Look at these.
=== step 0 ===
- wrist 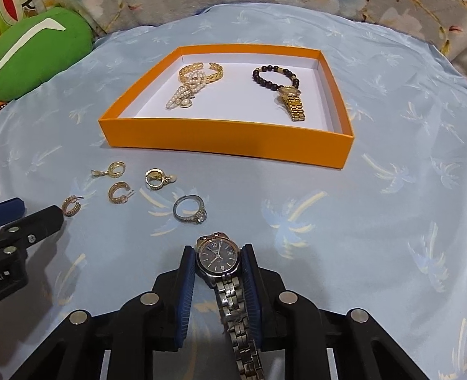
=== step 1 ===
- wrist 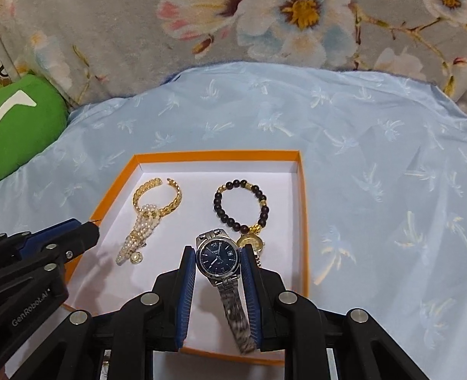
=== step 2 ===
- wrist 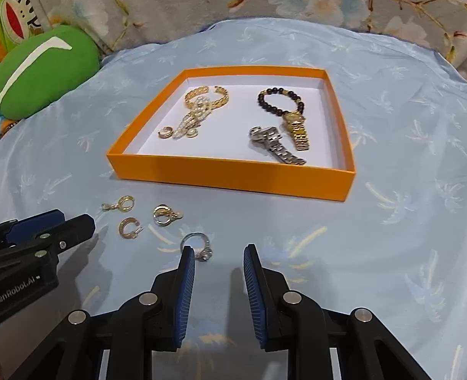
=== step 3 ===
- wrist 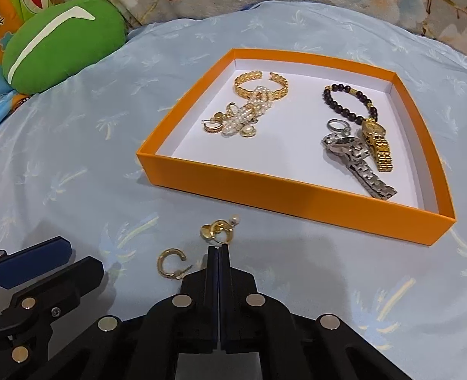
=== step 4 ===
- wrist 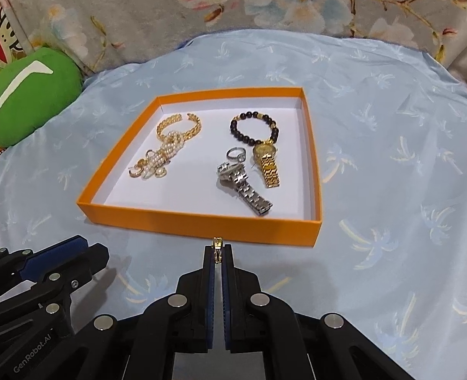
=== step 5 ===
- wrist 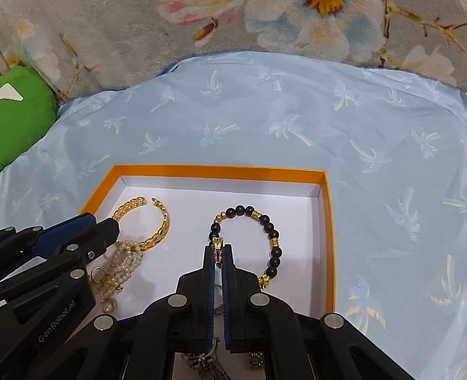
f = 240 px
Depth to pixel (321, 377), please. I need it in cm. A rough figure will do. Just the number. 5
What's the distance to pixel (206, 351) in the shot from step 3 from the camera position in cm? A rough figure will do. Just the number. 6
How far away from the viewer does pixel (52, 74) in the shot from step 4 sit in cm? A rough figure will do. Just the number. 45
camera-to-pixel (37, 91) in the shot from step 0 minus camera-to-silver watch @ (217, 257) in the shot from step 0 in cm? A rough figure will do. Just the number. 25
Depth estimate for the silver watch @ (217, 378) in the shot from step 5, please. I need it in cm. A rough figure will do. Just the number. 11
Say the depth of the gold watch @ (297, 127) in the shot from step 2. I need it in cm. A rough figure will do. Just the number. 22
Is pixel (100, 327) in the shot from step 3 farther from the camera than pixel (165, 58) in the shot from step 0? No.
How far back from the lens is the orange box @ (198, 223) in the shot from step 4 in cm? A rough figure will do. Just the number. 17
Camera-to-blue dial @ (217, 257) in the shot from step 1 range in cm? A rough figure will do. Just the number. 12
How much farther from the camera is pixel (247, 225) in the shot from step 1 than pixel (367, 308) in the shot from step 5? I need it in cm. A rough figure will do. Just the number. 9
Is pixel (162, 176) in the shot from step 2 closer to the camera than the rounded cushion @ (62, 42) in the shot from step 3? Yes.
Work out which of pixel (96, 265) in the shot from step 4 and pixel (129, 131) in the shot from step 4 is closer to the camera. pixel (96, 265) in the shot from step 4
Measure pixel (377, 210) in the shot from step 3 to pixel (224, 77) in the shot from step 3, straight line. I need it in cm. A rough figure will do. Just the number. 22
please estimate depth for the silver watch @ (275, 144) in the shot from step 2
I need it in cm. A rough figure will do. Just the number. 21
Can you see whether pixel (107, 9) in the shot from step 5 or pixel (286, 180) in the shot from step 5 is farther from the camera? pixel (107, 9) in the shot from step 5
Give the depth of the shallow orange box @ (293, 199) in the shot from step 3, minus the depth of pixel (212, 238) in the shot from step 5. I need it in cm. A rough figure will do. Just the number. -6
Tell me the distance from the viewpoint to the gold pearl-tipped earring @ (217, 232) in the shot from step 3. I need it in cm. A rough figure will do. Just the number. 14
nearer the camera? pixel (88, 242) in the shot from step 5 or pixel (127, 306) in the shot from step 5 pixel (88, 242) in the shot from step 5
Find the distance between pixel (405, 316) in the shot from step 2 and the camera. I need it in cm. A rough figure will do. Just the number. 11
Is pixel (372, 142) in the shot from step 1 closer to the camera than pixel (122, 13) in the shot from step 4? Yes.
